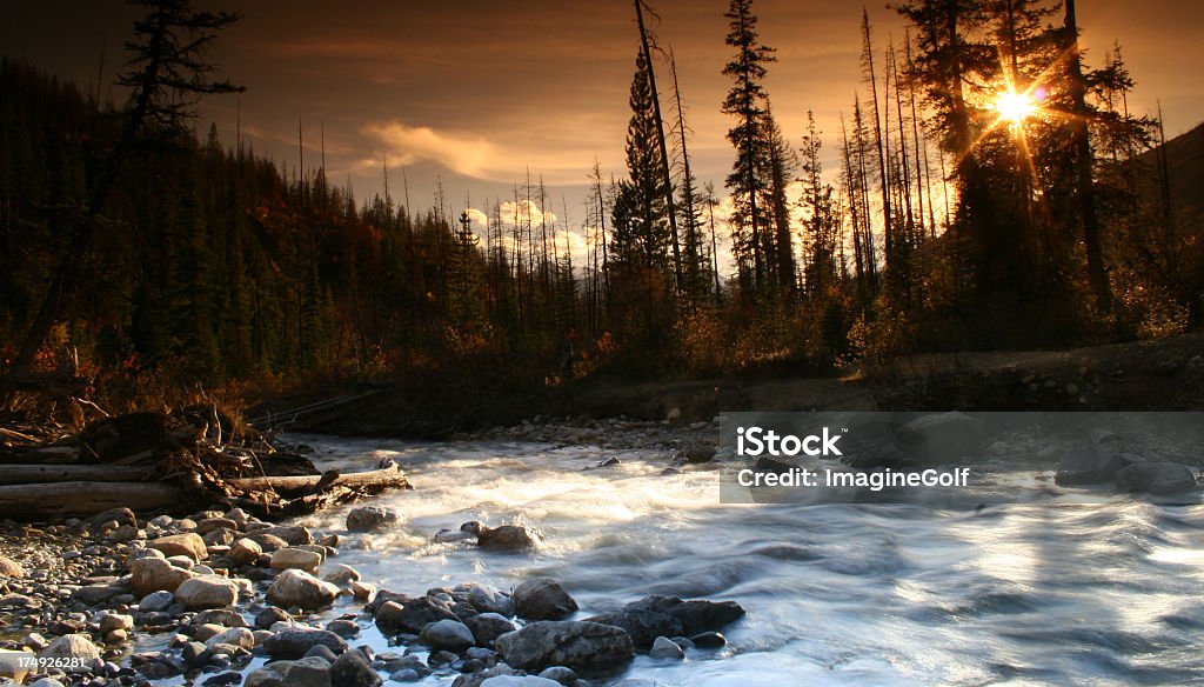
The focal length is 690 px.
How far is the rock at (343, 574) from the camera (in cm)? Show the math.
Opposite edges: (326, 566), (358, 580)
True size: about 27.3 cm
Apparent size = sqrt((358 - 326)^2 + (580 - 566)^2) = 35 px
Distance from the camera = focal length * true size / apparent size = 690 * 27.3 / 35 = 538.2 cm
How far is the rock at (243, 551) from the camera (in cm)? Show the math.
Opposite edges: (227, 553), (263, 553)
True size: about 29.1 cm
Apparent size = 263 - 227 = 36 px
Distance from the camera = focal length * true size / apparent size = 690 * 29.1 / 36 = 557.8 cm
